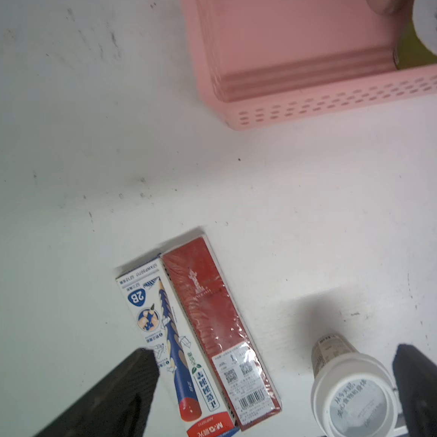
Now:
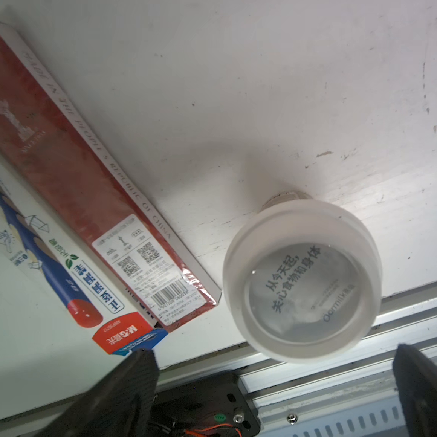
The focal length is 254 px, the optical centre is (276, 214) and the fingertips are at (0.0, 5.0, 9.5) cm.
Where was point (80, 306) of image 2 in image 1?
[188, 403]
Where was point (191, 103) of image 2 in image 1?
[286, 279]
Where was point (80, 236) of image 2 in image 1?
[206, 352]
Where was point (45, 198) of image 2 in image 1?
[195, 327]
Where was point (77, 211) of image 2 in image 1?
[211, 336]
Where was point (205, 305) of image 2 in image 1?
[273, 410]
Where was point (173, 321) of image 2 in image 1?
[248, 421]
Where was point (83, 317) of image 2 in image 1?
[187, 412]
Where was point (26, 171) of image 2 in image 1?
[191, 310]
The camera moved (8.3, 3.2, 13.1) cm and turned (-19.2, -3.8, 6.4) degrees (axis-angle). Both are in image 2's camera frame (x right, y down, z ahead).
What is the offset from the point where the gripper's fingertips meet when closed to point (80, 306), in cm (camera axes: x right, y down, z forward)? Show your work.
In image 1: (188, 403)
Lens distortion: small
Corrected for the turn = (188, 403) rotated by (19.2, 3.8, -6.4) degrees = (232, 298)
Parallax in x = 232 - 80 = 152 px
Pixels from centre = 232 - 276 = -44 px
Depth = (focal length * move right - pixels from centre * move ahead) / parallax = (254 * 8.3 - (-44) * 13.1) / 152 = (2108.2 - (-576.4)) / 152 = 2684.6 / 152 = 17.7 cm
Right of the camera ≈ -13.7 cm
Down from the camera ≈ 6.0 cm
From the fingertips = (right, down, depth) - fingertips = (-13.7, 6.0, 17.7) - (0.0, 5.0, 9.5) = (-13.7, 1.0, 8.2) cm
Between the fingers? no
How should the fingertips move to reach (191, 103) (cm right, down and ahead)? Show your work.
In image 1: (286, 279)
Lens distortion: small
Corrected for the turn = (286, 279) rotated by (19.2, 3.8, -6.4) degrees = (305, 190)
Parallax in x = 305 - 191 = 114 px
Pixels from centre = 305 - 276 = 29 px
Depth = (focal length * move right - pixels from centre * move ahead) / parallax = (254 * 8.3 - 29 * 13.1) / 114 = (2108.2 - 379.9) / 114 = 1728.3 / 114 = 15.2 cm
Right of the camera ≈ -5.1 cm
Down from the camera ≈ -6.3 cm
From the fingertips = (right, down, depth) - fingertips = (-5.1, -6.3, 15.2) - (0.0, 5.0, 9.5) = (-5.1, -11.3, 5.7) cm
Between the fingers? no
